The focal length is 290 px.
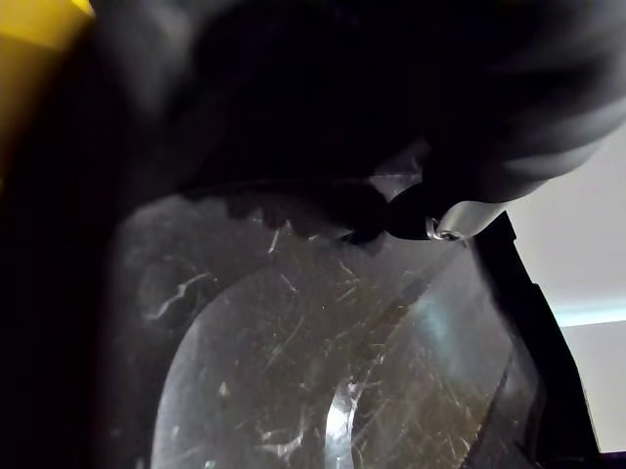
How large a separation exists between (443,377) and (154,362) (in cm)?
10.5

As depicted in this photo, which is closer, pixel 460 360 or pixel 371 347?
pixel 371 347

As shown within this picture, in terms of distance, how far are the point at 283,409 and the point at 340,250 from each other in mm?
45

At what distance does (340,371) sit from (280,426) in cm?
2.2

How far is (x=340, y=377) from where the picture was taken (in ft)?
0.268

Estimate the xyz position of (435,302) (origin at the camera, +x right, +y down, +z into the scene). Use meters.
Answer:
(0.047, 0.024, 0.121)

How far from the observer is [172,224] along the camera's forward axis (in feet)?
0.201

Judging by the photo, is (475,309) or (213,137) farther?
(475,309)

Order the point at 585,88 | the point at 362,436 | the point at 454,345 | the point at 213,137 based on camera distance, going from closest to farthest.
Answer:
the point at 585,88 → the point at 213,137 → the point at 362,436 → the point at 454,345

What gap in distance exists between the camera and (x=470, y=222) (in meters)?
0.074

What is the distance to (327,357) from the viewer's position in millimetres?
80

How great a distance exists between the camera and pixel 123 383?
0.166ft

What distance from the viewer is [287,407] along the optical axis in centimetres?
7.0

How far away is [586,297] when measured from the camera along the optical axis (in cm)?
73.1

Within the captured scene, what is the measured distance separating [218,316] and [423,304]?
80 millimetres

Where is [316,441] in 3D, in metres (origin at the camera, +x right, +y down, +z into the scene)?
(-0.001, 0.048, 0.072)

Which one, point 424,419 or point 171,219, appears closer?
point 171,219

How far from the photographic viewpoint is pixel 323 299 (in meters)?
0.083

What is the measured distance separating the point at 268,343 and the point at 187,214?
0.035 m

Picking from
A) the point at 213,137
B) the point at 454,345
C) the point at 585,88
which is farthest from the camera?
the point at 454,345

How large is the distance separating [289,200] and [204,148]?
2.5 centimetres

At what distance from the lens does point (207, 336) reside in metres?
0.062

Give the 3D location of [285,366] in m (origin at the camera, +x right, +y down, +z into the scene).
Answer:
(-0.008, 0.030, 0.071)
